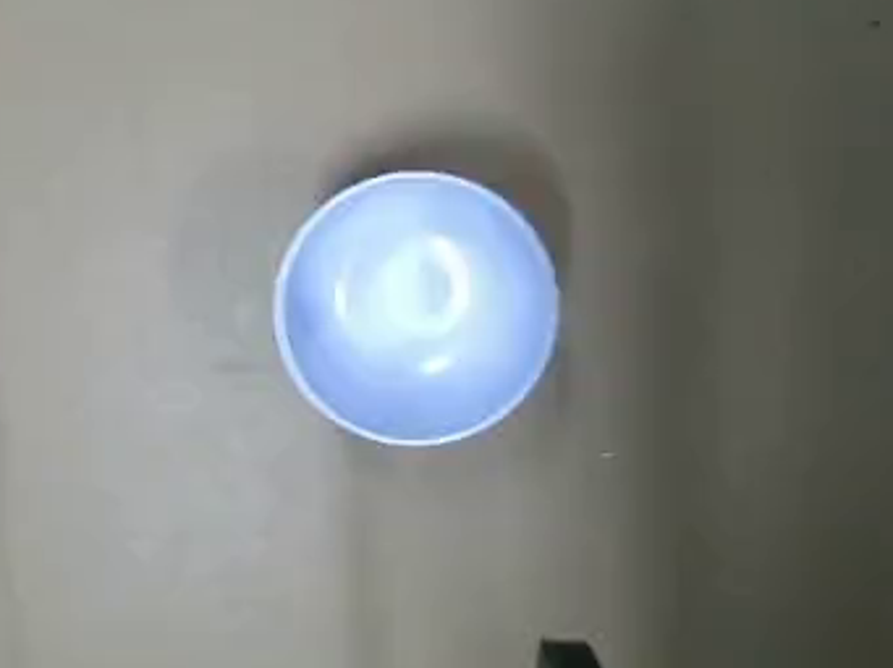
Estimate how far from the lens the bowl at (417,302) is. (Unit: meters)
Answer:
0.533 meters.
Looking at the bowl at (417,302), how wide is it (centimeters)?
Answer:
Roughly 14.2 centimeters.
